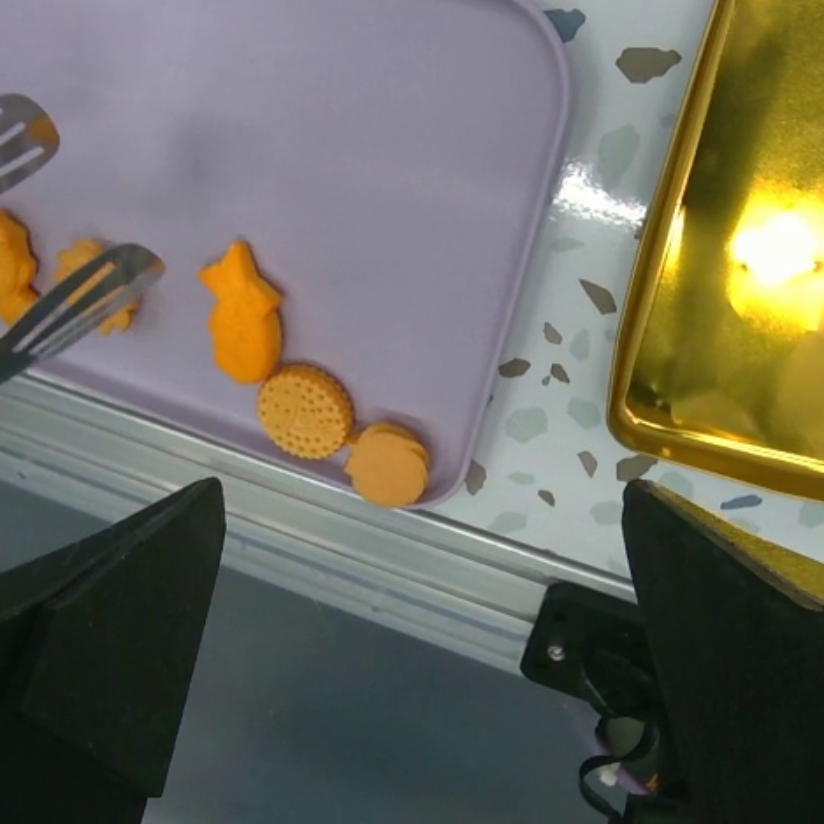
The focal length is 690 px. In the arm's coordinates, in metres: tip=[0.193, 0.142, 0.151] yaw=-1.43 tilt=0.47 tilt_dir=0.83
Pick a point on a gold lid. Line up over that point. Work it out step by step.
Gold lid: pixel (803, 245)
Spot straight below the gripper: (542, 283)
Gap right in the image ≈ 0.088 m
Gap up in the image ≈ 0.023 m
Image right, in the arm's axes = (cos(yaw), sin(yaw)) = (cos(-1.43), sin(-1.43)) = (0.140, -0.990)
Image up, in the arm's axes = (-sin(yaw), cos(yaw)) = (0.990, 0.140)
Move = gap right * image right + gap up * image up = 0.088 * (0.140, -0.990) + 0.023 * (0.990, 0.140) = (0.035, -0.084) m
Goal = tip + move = (0.193, 0.142) + (0.035, -0.084) = (0.228, 0.058) m
Distance to move = sqrt(0.035^2 + (-0.084)^2) = 0.091 m
Lined up to begin with (within 0.02 m)? 0.091 >= 0.02, so no
